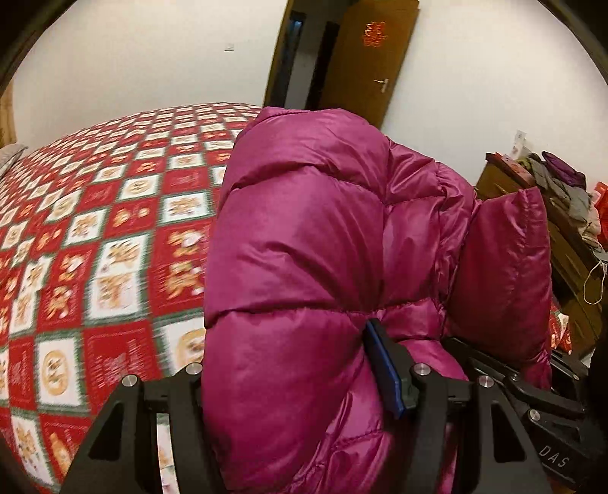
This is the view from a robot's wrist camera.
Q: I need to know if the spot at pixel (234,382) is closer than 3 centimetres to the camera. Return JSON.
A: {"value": false}
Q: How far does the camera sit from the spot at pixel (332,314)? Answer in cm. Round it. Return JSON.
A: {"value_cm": 8}
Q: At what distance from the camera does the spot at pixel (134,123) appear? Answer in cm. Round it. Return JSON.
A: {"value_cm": 67}
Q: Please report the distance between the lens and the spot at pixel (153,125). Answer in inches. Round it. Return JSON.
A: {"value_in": 26}
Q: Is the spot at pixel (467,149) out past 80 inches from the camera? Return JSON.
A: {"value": false}
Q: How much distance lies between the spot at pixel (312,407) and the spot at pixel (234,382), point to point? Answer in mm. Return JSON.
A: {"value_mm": 28}
